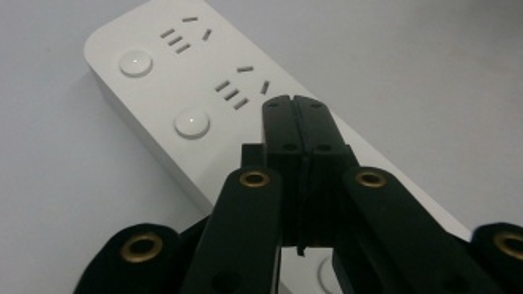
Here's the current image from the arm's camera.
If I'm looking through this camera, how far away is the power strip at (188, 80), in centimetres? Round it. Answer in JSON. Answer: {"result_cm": 16}
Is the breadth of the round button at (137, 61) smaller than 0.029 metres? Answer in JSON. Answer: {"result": true}
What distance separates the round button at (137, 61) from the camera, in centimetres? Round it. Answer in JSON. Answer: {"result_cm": 16}
